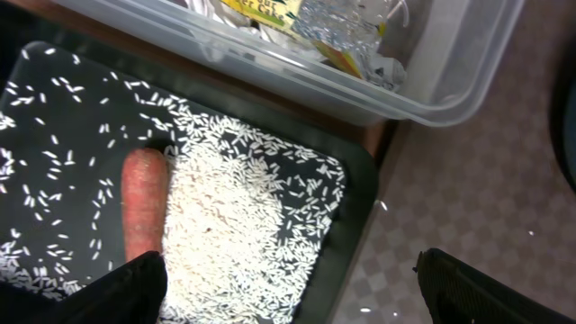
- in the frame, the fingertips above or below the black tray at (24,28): below
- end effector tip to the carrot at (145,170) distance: 127 millimetres
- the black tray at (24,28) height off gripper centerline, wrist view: up 67 millimetres
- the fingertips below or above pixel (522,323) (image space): above
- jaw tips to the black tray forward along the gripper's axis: 149 millimetres
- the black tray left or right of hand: left
